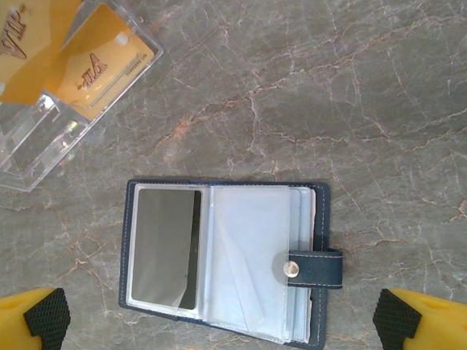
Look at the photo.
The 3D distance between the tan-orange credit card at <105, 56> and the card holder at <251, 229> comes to 18.3cm.
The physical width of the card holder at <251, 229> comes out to 10.0cm.
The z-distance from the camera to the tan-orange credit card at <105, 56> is 25.6cm.
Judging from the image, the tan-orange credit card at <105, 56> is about 8.4cm long.
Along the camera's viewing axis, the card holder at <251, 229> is 21.0cm out.
